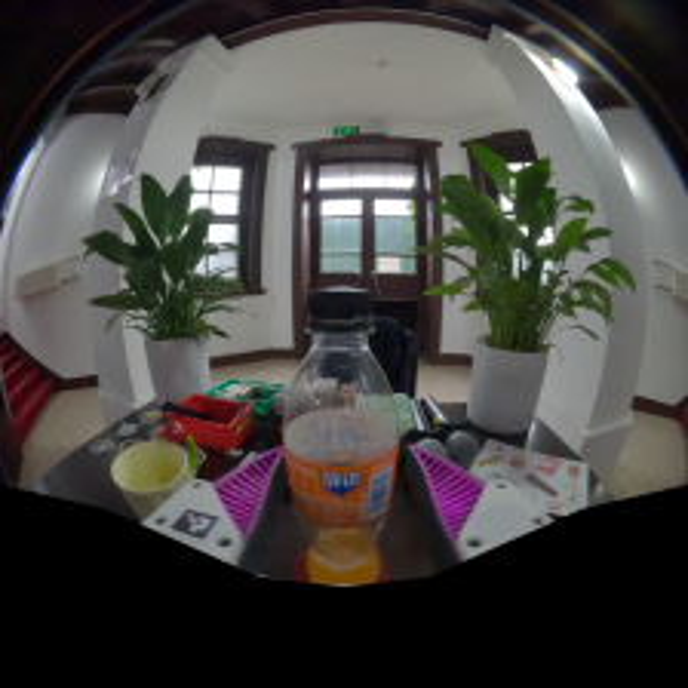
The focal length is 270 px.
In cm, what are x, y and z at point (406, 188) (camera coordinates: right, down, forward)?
(83.0, -208.4, 314.7)

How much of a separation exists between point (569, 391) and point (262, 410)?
4.182 ft

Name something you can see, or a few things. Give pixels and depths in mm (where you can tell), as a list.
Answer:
- tabletop (93, 483)
- bottle (342, 462): 109 mm

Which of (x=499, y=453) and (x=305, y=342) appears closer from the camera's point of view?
(x=499, y=453)

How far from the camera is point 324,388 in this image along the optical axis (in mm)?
114

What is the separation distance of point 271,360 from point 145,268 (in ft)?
10.457

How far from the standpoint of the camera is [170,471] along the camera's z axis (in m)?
0.228

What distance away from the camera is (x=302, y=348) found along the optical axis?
11.526 ft

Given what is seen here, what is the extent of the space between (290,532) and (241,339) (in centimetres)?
335.2

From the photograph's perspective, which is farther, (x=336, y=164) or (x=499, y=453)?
(x=336, y=164)

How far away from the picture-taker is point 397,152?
2875 mm

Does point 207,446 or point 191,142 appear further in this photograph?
point 191,142

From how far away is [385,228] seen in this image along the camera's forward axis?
333.8cm

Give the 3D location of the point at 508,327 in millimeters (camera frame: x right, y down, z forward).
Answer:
(295, -28, 424)

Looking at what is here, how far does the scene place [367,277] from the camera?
138.45 inches

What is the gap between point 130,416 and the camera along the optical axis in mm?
428

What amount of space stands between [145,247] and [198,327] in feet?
0.748

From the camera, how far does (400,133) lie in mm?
2629
